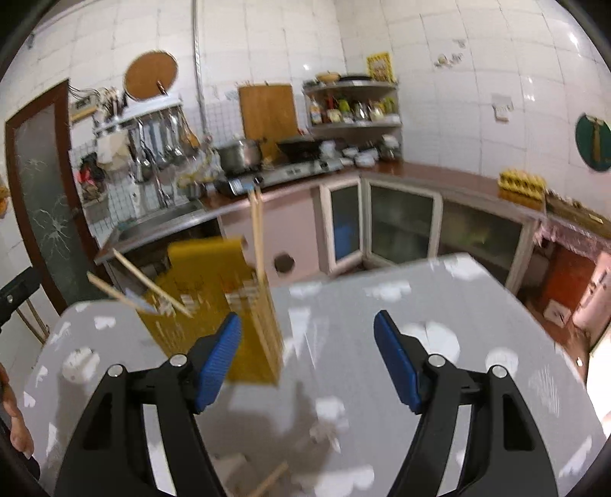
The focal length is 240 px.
Where along the depth axis is the point at [418, 179], counting from the camera? Answer in centimeters.
108.9cm
distance from camera to the point at [182, 330]? Answer in centimeters.
21.7cm
Give me the range from the camera to the point at [285, 242]. Answer in centimeters.
132.3cm
